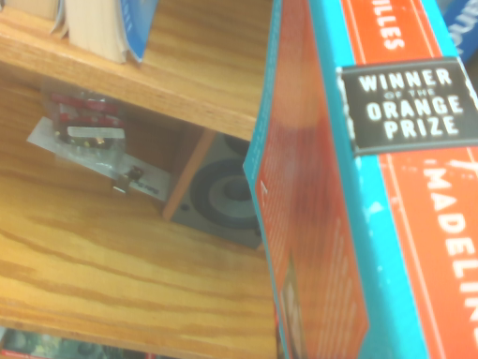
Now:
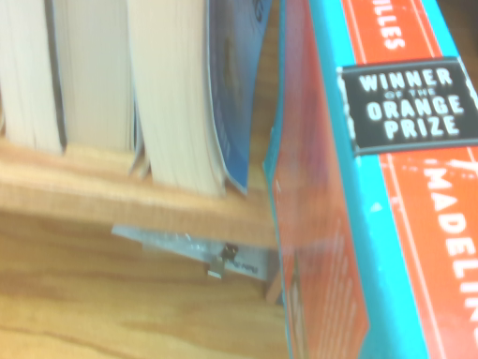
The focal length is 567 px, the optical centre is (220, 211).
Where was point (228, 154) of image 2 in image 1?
[129, 29]
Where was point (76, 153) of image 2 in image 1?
[11, 12]
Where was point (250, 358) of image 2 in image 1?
[141, 259]
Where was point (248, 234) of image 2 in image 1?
[138, 96]
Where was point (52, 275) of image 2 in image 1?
out of view
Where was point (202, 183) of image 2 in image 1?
[107, 49]
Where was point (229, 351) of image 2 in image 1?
[123, 251]
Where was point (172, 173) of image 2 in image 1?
[85, 38]
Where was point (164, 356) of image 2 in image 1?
[65, 248]
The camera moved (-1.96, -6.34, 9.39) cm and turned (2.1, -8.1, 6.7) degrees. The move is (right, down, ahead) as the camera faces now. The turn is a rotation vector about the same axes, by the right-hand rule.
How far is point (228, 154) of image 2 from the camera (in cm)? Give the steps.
Match in image 1: (129, 29)
Lens distortion: small
With the camera's turn undone = (129, 29) rotated by (-2.1, 8.1, -6.7) degrees = (191, 61)
Parallax in y = 61 − 154 = -93 px
Pixels from centre = 61 − 211 = -150 px
Depth = (focal length × move down − pixels from centre × move ahead) ÷ parallax = (567 × (-6.34) − (-150) × 9.39) ÷ (-93) = (-3594.78 − (-1408.5)) ÷ (-93) = -2186.28 ÷ (-93) = 23.5 cm
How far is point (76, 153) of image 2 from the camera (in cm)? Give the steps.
Match in image 1: (11, 12)
Lens distortion: small
With the camera's turn undone = (11, 12) rotated by (-2.1, 8.1, -6.7) degrees = (81, 63)
Parallax in y = 63 − 153 = -90 px
Pixels from centre = 63 − 211 = -148 px
Depth = (focal length × move down − pixels from centre × move ahead) ÷ parallax = (567 × (-6.34) − (-148) × 9.39) ÷ (-90) = (-3594.78 − (-1389.72)) ÷ (-90) = -2205.06 ÷ (-90) = 24.5 cm
